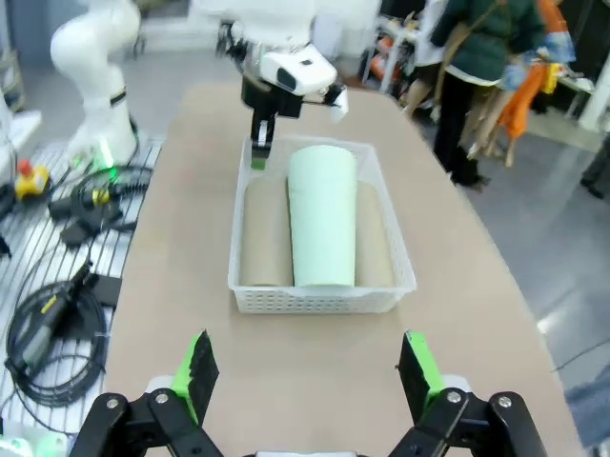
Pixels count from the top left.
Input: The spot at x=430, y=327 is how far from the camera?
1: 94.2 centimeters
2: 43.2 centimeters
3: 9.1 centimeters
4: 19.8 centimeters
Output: 2: 43.2 centimeters
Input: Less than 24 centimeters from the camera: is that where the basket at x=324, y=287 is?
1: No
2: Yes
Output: 1: No
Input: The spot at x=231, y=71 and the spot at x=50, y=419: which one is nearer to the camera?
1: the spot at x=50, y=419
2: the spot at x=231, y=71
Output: 1: the spot at x=50, y=419
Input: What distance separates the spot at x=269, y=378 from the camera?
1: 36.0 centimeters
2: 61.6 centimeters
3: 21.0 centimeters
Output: 1: 36.0 centimeters
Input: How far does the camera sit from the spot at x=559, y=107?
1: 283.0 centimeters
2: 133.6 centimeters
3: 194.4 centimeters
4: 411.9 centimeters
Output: 4: 411.9 centimeters
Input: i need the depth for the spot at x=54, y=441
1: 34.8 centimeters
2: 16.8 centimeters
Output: 1: 34.8 centimeters
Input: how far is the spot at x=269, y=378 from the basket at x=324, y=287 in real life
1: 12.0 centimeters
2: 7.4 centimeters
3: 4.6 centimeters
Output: 1: 12.0 centimeters
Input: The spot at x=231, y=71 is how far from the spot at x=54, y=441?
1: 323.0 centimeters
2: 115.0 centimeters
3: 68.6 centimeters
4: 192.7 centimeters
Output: 1: 323.0 centimeters
